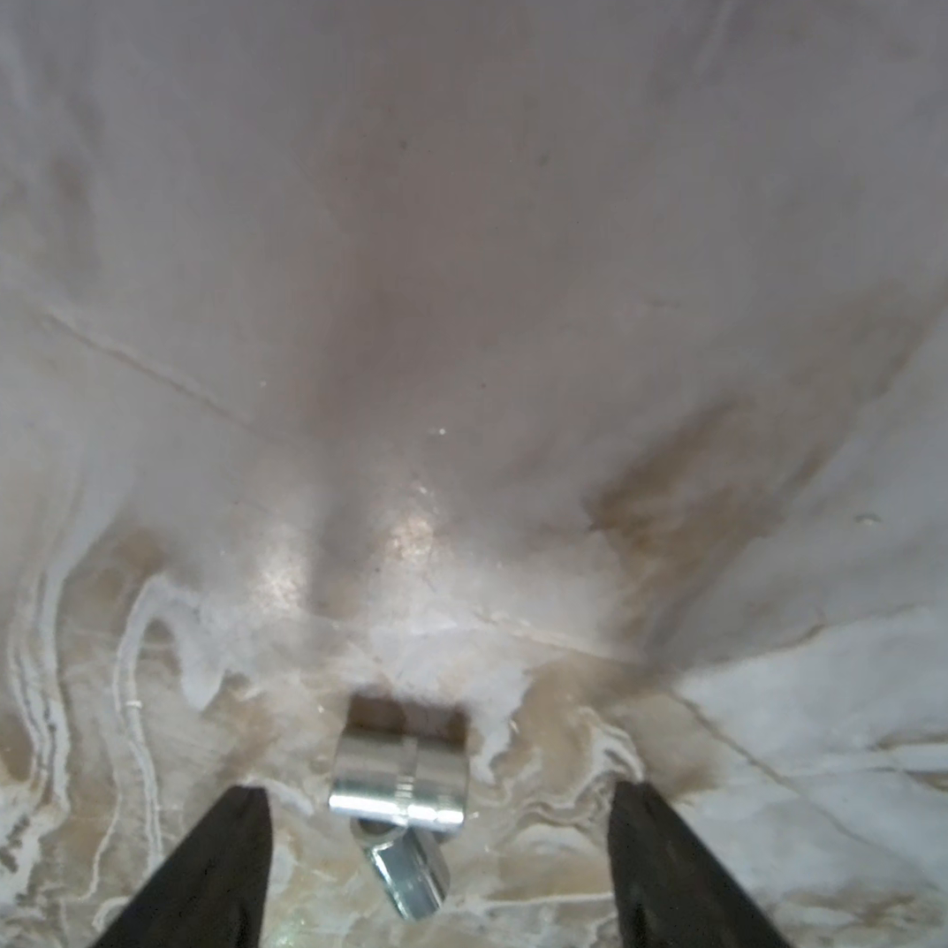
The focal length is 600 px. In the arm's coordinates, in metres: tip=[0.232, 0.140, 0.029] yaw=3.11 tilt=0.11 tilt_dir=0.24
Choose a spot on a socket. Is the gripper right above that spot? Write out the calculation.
Socket: pixel (402, 782)
Spot straight below the gripper: (454, 734)
Error right in the picture ≈ -0.009 m
Error up in the picture ≈ -0.005 m
Picture right, in the arm's axes = (cos(yaw), sin(yaw)) = (cos(3.11), sin(3.11)) = (-1.000, 0.032)
Picture up, in the arm's axes = (-sin(yaw), cos(yaw)) = (-0.032, -1.000)
Move = error right · picture right + error up · picture up = -0.009 · (-1.000, 0.032) + (-0.005) · (-0.032, -1.000) = (0.009, 0.005) m
New position = tip + move = (0.232, 0.140) + (0.009, 0.005) = (0.241, 0.145) m
Length of the move = √(0.009² + 0.005²) = 0.010 m
Lined up (within 0.02 m)? 0.010 < 0.02, so yes
